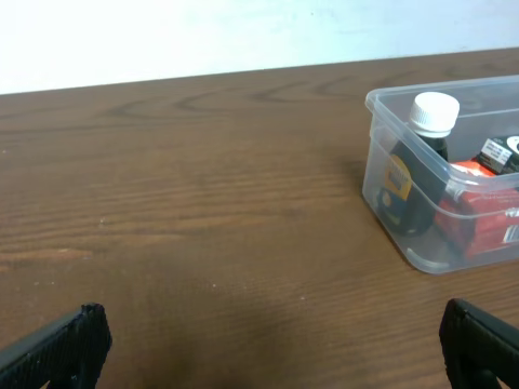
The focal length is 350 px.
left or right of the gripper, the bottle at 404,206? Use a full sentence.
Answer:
Compared with the jaws, the bottle at 404,206 is off to the right.
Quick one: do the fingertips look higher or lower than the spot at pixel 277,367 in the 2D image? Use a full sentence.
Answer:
In the 2D image, the fingertips appear higher than the spot at pixel 277,367.
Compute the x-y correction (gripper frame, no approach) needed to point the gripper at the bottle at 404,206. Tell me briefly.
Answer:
Shift 0.105 meters right and 0.051 meters down.
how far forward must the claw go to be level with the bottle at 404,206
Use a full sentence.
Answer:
Along the tool axis, the bottle at 404,206 sits beyond the tool tip by 0.162 meters.
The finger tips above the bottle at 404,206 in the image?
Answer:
No.
